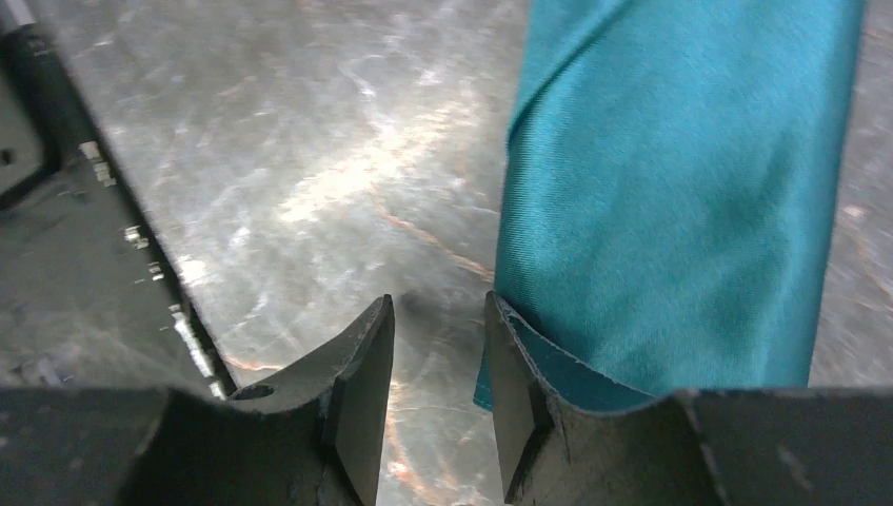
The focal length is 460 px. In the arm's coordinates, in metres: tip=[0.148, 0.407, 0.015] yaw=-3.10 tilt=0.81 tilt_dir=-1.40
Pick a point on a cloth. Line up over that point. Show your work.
Cloth: at (677, 127)
Where the gripper would land: (442, 301)
Gap right in the image ≈ 0.072 m
Gap up in the image ≈ 0.056 m
Image right, in the arm's axes = (cos(yaw), sin(yaw)) = (cos(-3.10), sin(-3.10)) = (-0.999, -0.042)
Image up, in the arm's axes = (-sin(yaw), cos(yaw)) = (0.042, -0.999)
Move = gap right * image right + gap up * image up = 0.072 * (-0.999, -0.042) + 0.056 * (0.042, -0.999) = (-0.070, -0.059) m
New position = tip + move = (0.148, 0.407) + (-0.070, -0.059) = (0.078, 0.348) m
Length of the move = sqrt((-0.070)^2 + (-0.059)^2) = 0.092 m
Already lined up (within 0.02 m)? 0.092 >= 0.02, so no
